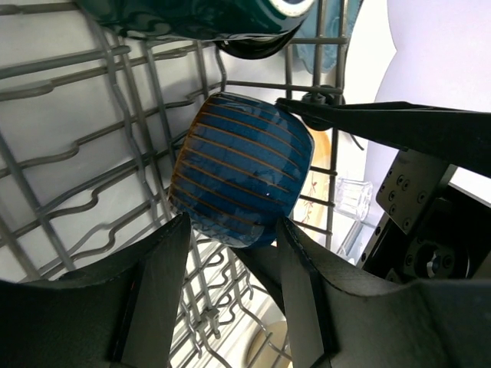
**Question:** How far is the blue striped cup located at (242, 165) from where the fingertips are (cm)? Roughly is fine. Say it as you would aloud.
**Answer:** Three centimetres.

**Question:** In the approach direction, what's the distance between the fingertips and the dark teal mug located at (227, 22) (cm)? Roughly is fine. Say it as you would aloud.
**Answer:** Three centimetres.

